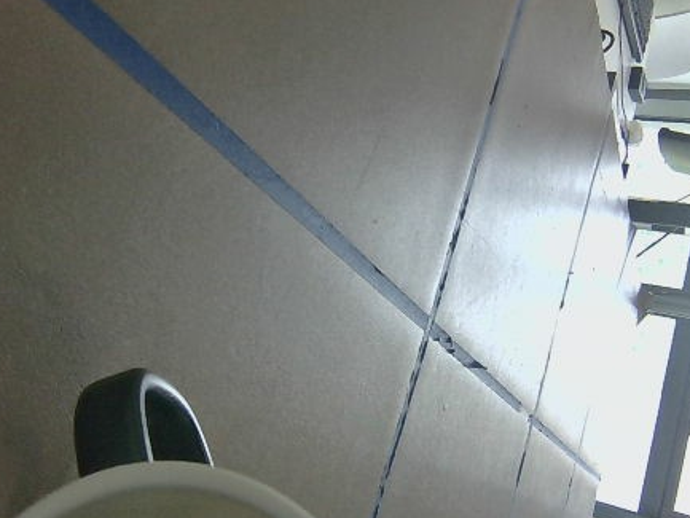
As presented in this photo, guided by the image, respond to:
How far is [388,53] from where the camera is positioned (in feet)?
1.203

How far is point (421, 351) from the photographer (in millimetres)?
477

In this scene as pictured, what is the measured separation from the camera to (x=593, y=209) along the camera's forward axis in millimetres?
912

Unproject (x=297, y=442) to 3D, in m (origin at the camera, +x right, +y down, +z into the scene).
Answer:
(-0.023, 0.087, 0.351)

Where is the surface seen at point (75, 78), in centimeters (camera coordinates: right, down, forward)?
(-7.5, -5.0, 20.4)

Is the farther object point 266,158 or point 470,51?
point 470,51

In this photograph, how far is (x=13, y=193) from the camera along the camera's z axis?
19.3 cm

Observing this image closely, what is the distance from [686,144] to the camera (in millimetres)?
1119

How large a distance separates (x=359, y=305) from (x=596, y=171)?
599 mm

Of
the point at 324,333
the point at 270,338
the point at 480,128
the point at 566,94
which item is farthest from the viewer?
the point at 566,94

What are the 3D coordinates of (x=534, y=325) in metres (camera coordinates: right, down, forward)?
(0.190, 0.067, 0.743)

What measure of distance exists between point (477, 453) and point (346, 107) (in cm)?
39.3

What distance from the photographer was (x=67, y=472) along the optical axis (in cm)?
22.5

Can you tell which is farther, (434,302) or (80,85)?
(434,302)

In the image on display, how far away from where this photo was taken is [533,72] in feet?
1.939

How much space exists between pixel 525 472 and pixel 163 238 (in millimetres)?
666

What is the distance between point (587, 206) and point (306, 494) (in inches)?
24.01

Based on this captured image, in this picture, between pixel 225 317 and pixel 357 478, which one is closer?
pixel 225 317

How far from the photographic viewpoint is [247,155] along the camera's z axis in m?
0.280

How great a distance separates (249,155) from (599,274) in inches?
33.18

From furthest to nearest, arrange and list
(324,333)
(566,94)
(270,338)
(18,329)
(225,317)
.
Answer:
(566,94), (324,333), (270,338), (225,317), (18,329)

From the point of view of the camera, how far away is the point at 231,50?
0.262 m

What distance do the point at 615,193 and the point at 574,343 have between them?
0.754ft
